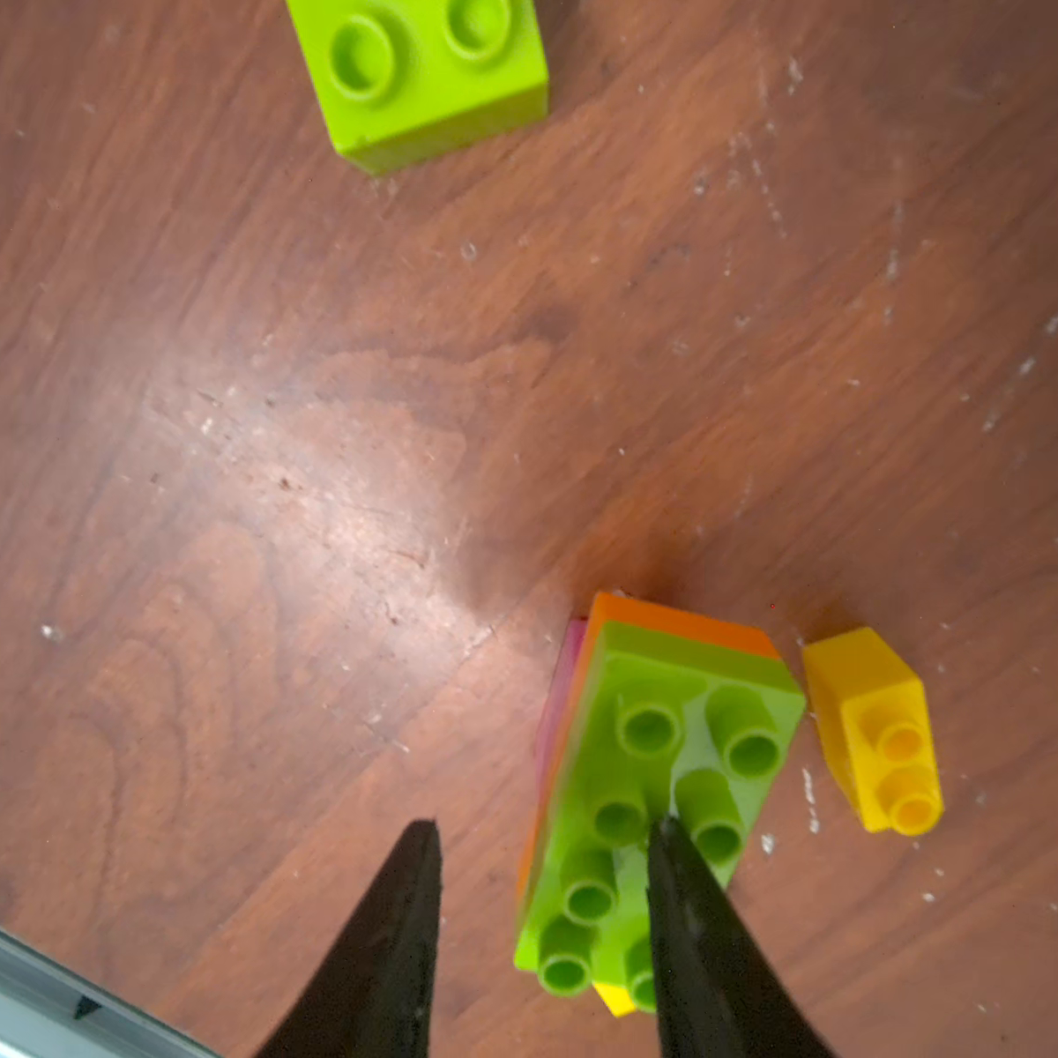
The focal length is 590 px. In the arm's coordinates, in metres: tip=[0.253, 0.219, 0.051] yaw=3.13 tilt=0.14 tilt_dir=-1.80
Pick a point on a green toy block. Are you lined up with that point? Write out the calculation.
Green toy block: pixel (665, 732)
Where the gripper would land: (552, 842)
Offset right in the image: about 0.018 m
Offset up in the image: about 0.019 m
Image right, in the arm's axes = (cos(yaw), sin(yaw)) = (cos(3.13), sin(3.13)) = (-1.000, 0.012)
Image up, in the arm's axes = (-sin(yaw), cos(yaw)) = (-0.012, -1.000)
Move = offset right * image right + offset up * image up = 0.018 * (-1.000, 0.012) + 0.019 * (-0.012, -1.000) = (-0.018, -0.019) m
Target = tip + move = (0.253, 0.219) + (-0.018, -0.019) = (0.235, 0.200) m
Distance to move = sqrt((-0.018)^2 + (-0.019)^2) = 0.026 m
Lined up (within 0.02 m)? 0.026 >= 0.02, so no
